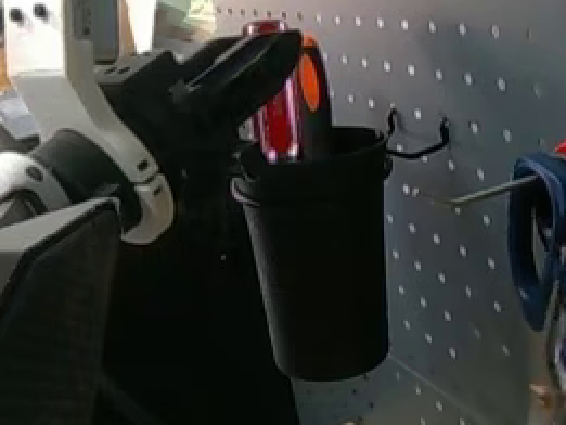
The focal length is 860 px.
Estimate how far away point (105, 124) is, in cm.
31.2
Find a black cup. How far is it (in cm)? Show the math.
Pixel: (302, 272)
Edges: (254, 254), (384, 254)
Apparent size = 384 - 254 = 130 px
True size ≈ 6.3 cm
Distance from the camera = focal length × true size / apparent size = 860 × 6.3 / 130 = 41.7 cm
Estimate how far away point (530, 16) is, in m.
0.344
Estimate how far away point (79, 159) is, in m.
0.313
